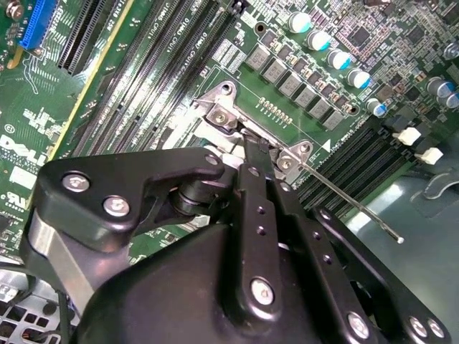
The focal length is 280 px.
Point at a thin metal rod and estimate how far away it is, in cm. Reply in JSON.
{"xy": [333, 188], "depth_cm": 17.1}
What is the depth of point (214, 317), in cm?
5.9
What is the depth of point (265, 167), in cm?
13.2
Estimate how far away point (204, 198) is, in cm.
11.1
